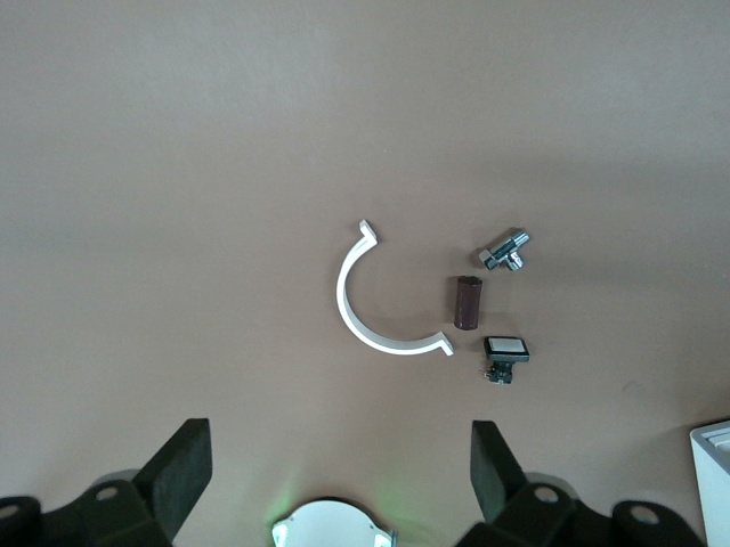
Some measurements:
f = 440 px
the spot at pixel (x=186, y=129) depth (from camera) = 499 mm
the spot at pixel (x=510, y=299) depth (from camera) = 547 mm
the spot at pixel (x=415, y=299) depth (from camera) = 556 mm
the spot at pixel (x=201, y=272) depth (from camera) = 562 mm
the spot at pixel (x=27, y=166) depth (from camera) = 527 mm
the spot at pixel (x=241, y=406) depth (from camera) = 633 mm
